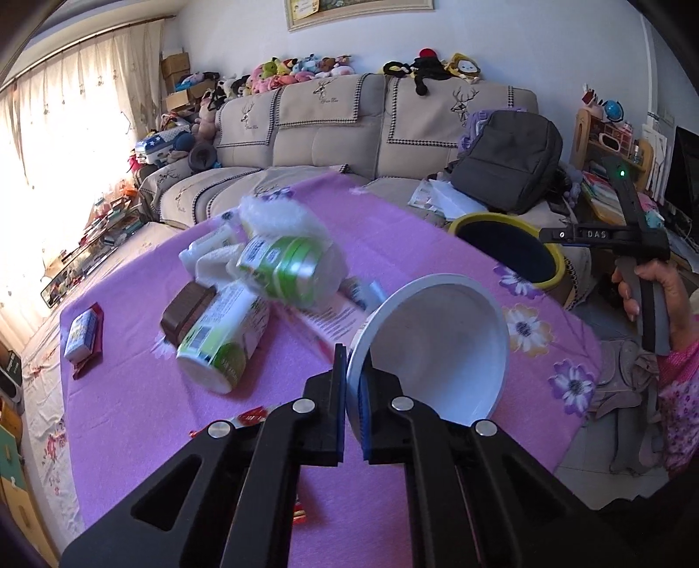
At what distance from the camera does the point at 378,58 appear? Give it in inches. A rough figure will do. approximately 45 inches
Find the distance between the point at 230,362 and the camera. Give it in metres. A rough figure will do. approximately 0.19 metres
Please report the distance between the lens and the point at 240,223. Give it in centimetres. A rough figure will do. approximately 42 centimetres
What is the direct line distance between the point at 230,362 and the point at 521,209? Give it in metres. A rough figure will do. approximately 0.83 metres
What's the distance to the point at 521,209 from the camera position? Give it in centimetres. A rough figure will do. approximately 66 centimetres
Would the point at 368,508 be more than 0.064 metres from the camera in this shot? yes
